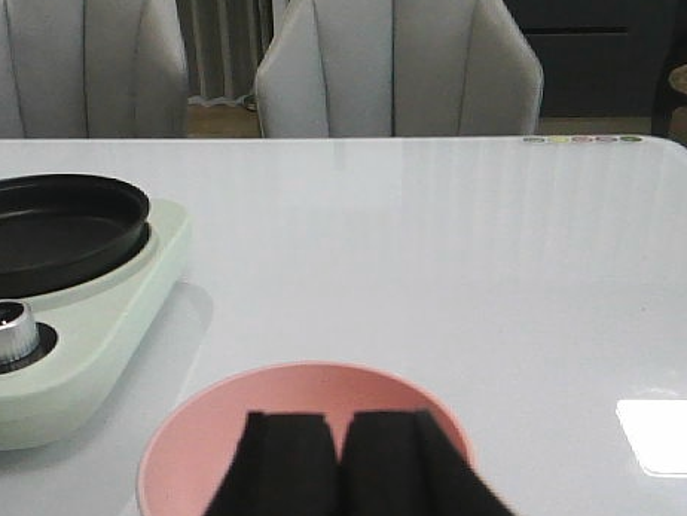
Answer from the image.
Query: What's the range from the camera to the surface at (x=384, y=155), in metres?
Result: It's about 0.844 m away.
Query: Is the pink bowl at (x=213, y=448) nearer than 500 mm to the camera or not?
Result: yep
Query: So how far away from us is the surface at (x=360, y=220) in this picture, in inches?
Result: I'd say 26.0 in.
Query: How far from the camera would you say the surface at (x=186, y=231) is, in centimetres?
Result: Roughly 49.3 cm from the viewpoint.
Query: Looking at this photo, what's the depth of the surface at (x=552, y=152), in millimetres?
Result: That's 850 mm.
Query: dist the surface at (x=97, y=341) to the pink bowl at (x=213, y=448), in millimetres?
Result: Best guess: 89 mm.
